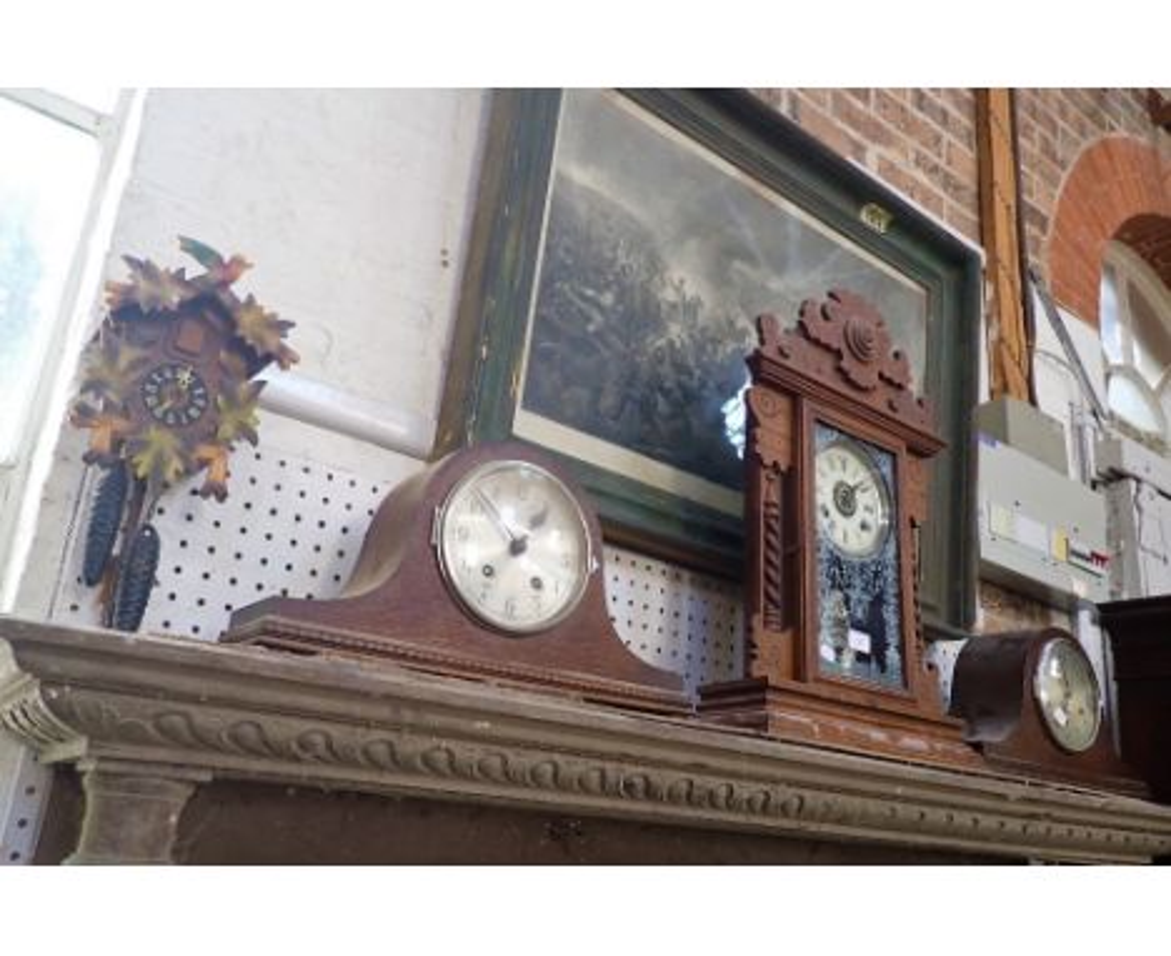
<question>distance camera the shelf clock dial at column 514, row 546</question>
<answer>1.73 m</answer>
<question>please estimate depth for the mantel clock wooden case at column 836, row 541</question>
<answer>1.97 m</answer>
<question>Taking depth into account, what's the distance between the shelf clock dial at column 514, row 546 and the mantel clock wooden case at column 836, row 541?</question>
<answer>0.44 m</answer>
